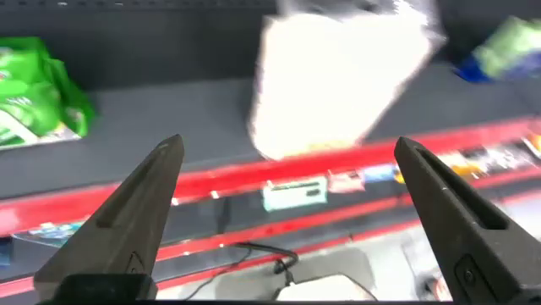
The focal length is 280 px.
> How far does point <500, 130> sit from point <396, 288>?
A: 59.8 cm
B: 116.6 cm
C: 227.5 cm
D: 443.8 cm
B: 116.6 cm
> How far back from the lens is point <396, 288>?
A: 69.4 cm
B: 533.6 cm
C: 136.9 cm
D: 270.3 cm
C: 136.9 cm
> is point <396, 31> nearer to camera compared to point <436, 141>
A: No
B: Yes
B: Yes
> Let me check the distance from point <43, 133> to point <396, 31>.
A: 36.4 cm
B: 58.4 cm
A: 36.4 cm
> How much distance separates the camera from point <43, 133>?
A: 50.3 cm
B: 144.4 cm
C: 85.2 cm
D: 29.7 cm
D: 29.7 cm
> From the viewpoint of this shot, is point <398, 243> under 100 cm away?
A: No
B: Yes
A: No
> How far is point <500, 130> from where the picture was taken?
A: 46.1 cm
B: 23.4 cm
A: 46.1 cm
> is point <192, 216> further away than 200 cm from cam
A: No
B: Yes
A: No
